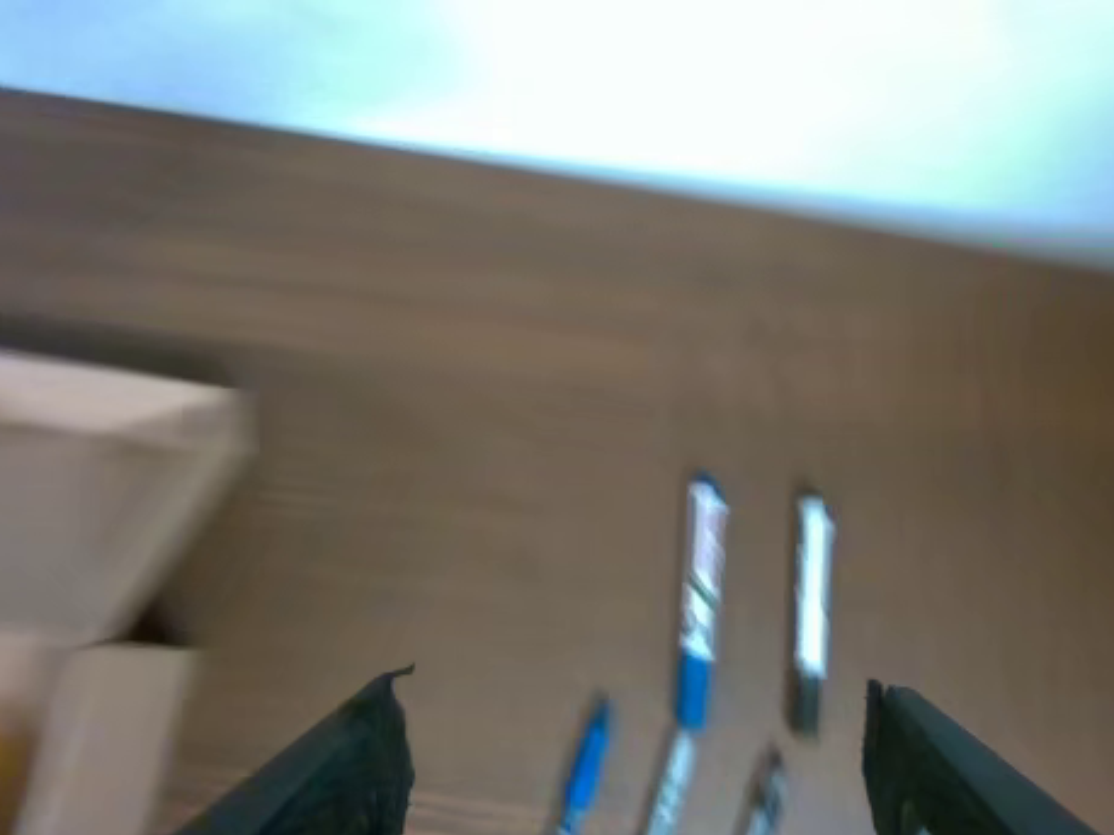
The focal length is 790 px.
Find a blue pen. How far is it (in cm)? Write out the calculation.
Pixel: (705, 498)
Endpoints: (694, 729), (708, 477)
Size in the image = sqrt((708 - 694)^2 + (729 - 477)^2) = 252 px
Actual size: about 14.4 cm
Distance = focal length * actual size / size in the image = 790 * 14.4 / 252 = 45.1 cm
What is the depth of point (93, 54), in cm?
45.9
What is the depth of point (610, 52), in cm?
42.9
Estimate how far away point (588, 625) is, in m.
0.448
